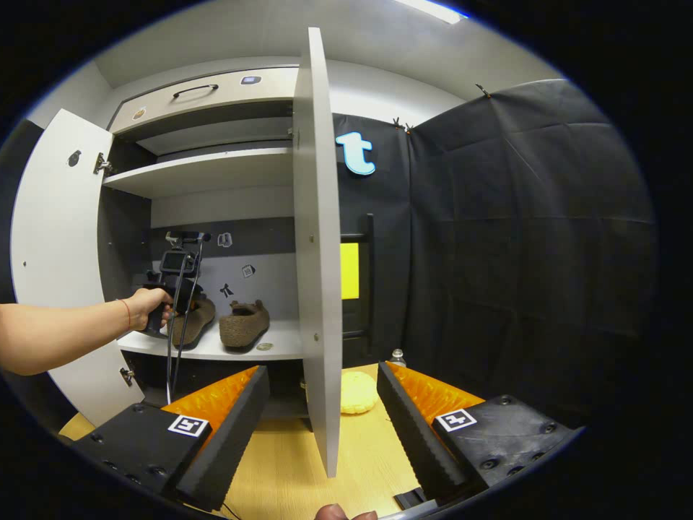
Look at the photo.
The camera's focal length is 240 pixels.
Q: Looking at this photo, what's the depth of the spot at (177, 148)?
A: roughly 48.9 centimeters
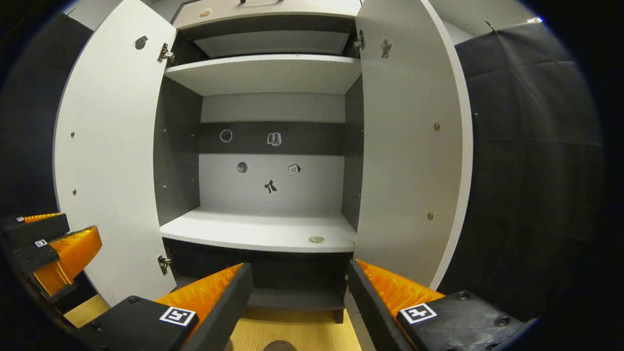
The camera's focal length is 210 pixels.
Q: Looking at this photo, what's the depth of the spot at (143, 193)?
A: roughly 33.7 centimeters
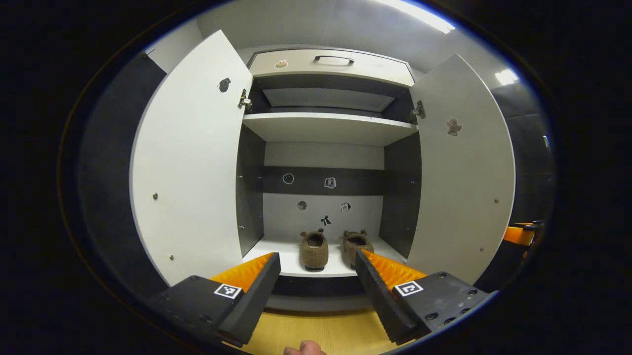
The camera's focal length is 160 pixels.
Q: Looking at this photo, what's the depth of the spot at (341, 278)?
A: roughly 53.8 centimeters
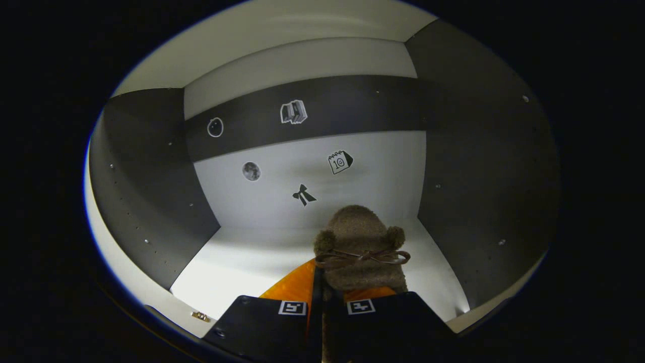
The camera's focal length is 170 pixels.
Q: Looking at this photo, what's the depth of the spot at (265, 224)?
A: roughly 35.1 centimeters
